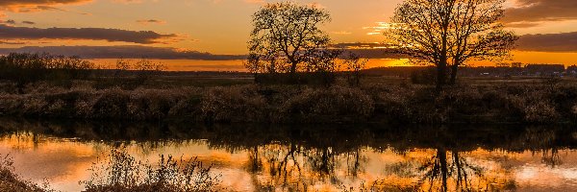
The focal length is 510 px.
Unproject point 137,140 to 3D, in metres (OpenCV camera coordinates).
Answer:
(-10.97, 3.26, 37.47)

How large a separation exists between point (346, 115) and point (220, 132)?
13.2 metres

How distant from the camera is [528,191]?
21.0 metres

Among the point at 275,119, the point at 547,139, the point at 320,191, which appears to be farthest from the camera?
the point at 275,119

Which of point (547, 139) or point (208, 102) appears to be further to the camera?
point (208, 102)

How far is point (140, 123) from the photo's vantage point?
49000 millimetres

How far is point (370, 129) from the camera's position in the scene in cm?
4497

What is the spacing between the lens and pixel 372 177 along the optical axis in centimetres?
2478

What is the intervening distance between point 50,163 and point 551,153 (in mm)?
29997

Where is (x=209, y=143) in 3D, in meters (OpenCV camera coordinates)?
(-5.56, 3.34, 36.06)

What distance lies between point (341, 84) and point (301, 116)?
14.1 metres

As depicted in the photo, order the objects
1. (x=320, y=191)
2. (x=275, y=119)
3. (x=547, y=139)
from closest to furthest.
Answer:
1. (x=320, y=191)
2. (x=547, y=139)
3. (x=275, y=119)

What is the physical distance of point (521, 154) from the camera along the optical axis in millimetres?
32812

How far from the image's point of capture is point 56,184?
21.8m

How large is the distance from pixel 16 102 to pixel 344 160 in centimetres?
4391

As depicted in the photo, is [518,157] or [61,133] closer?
[518,157]

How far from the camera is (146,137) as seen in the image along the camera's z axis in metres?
39.1

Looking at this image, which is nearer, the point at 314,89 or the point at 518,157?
the point at 518,157

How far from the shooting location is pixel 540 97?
51812 mm

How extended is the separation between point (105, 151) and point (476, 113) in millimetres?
34902

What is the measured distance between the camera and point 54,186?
21438 millimetres

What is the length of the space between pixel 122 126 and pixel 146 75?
95.8ft

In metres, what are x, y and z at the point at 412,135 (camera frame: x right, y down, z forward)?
(9.89, 3.19, 41.16)
